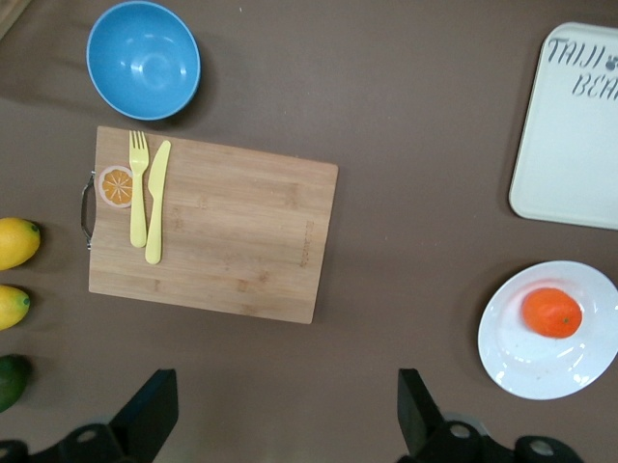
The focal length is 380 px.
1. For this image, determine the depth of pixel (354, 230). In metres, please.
Estimated at 0.550 metres.
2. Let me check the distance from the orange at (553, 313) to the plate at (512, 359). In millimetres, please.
Straight line: 107 millimetres.
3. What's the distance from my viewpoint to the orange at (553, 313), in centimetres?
52.8 centimetres.
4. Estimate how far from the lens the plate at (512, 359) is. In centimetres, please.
58.7 centimetres or so.
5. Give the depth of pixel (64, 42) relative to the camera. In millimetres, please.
Close to 493 millimetres.
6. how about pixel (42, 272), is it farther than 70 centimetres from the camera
no
